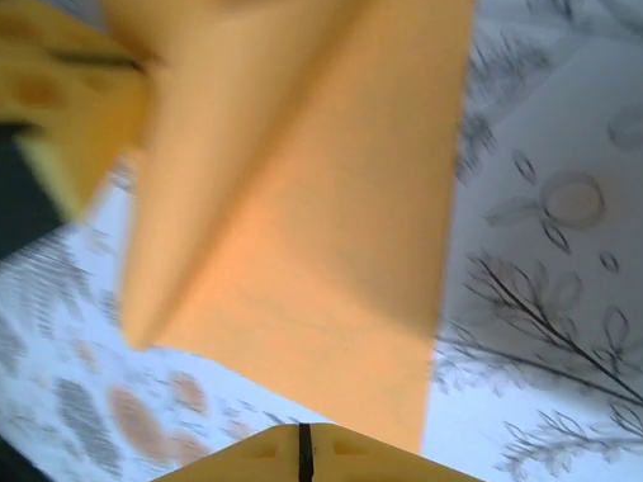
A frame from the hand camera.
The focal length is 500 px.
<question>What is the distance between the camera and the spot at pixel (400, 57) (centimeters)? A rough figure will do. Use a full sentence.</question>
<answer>The z-distance from the camera to the spot at pixel (400, 57) is 9 cm.</answer>
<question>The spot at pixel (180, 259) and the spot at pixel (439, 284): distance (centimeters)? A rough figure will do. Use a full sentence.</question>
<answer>The distance from the spot at pixel (180, 259) to the spot at pixel (439, 284) is 7 cm.</answer>
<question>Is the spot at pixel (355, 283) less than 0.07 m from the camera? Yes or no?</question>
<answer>no</answer>
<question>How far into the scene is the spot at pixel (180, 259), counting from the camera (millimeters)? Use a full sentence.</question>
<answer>The spot at pixel (180, 259) sits 136 mm from the camera.</answer>
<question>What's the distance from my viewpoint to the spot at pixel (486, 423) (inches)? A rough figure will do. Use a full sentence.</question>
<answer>From where the picture was taken, the spot at pixel (486, 423) is about 4 in away.</answer>
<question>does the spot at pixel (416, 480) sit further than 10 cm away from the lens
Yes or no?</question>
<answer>no</answer>
